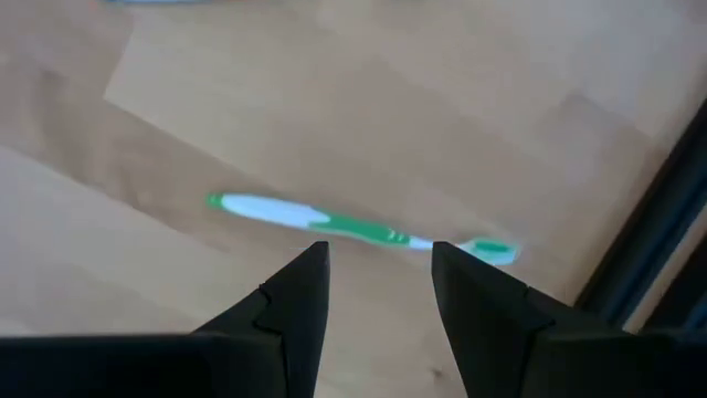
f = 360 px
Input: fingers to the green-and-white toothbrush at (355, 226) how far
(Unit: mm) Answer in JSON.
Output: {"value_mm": 106}
